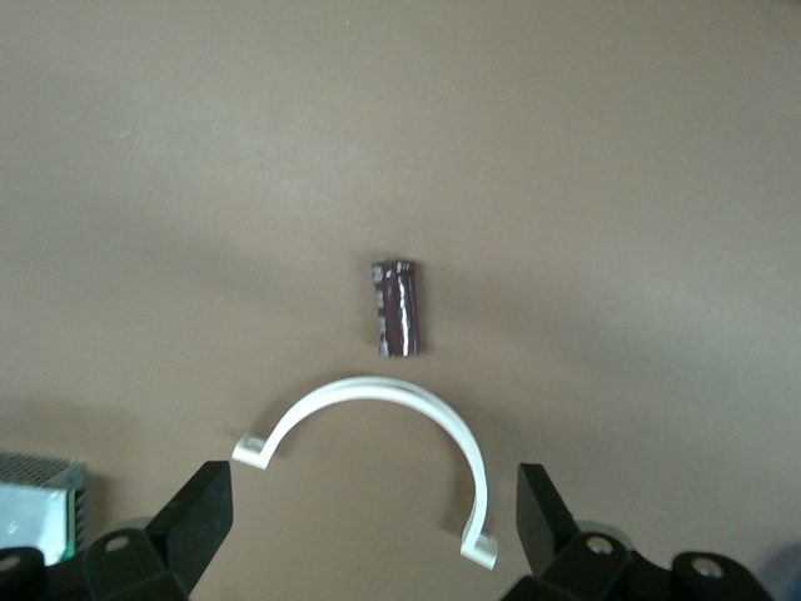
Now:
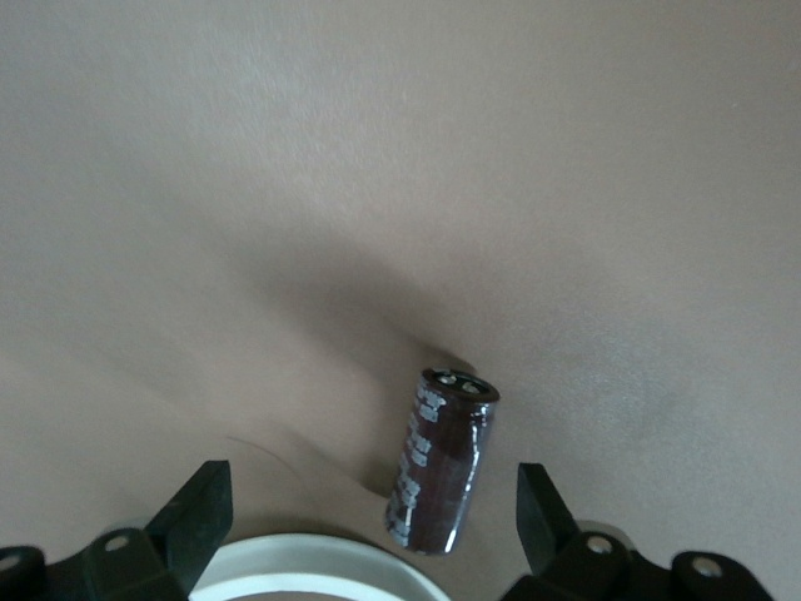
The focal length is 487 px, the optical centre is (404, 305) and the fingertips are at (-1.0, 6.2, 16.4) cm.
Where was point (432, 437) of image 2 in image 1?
[381, 290]
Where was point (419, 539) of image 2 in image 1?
[392, 348]
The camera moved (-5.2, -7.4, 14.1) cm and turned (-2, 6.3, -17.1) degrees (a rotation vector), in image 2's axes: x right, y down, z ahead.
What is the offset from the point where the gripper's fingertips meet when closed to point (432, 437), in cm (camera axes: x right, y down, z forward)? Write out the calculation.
Same point in image 1: (381, 290)
Lens distortion: small
With the camera's turn undone = (381, 290) rotated by (2, -6.3, 17.1) degrees = (336, 259)
Shift in y = 259 - 437 = -178 px
Pixels from centre = 259 - 305 = -46 px
Depth = (focal length · move down - pixels from centre · move ahead) / shift = (487 · (-7.4) - (-46) · 14.1) / (-178) = (-3603.8 - (-648.6)) / (-178) = -2955.2 / (-178) = 16.6 cm
Right of the camera = (x - centre x) · depth / focal length = (432 - 404) · 16.6 / 487 = 1.0 cm
Down from the camera = (y - centre y) · depth / focal length = (437 - 305) · 16.6 / 487 = 4.5 cm
Offset = (right, down, depth) - fingertips = (1.0, 4.5, 16.6) - (-1.0, 6.2, 16.4) = (2.0, -1.7, 0.2) cm
Between the fingers? maybe
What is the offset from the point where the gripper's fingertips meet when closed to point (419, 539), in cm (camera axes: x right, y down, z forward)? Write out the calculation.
Same point in image 1: (392, 348)
Lens distortion: small
With the camera's turn undone = (392, 348) rotated by (2, -6.3, 17.1) degrees = (329, 318)
Shift in y = 318 - 539 = -221 px
Pixels from centre = 318 - 305 = 13 px
Depth = (focal length · move down - pixels from centre · move ahead) / shift = (487 · (-7.4) - 13 · 14.1) / (-221) = (-3603.8 - 183.3) / (-221) = -3787.1 / (-221) = 17.1 cm
Right of the camera = (x - centre x) · depth / focal length = (419 - 404) · 17.1 / 487 = 0.5 cm
Down from the camera = (y - centre y) · depth / focal length = (539 - 305) · 17.1 / 487 = 8.2 cm
Offset = (right, down, depth) - fingertips = (0.5, 8.2, 17.1) - (-1.0, 6.2, 16.4) = (1.5, 2.0, 0.7) cm
Between the fingers? no
